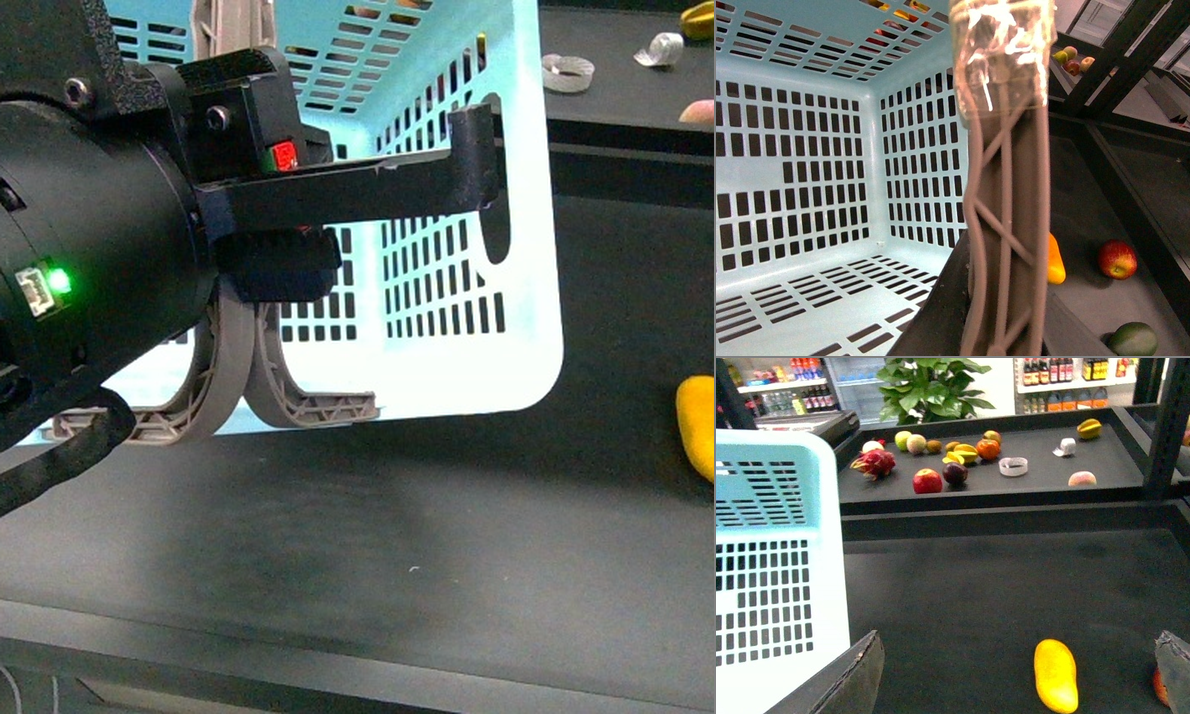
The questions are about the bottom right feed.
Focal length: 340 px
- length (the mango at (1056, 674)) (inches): 4.6
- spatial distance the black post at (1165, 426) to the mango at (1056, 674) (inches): 22.7
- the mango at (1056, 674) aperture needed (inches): 2.4
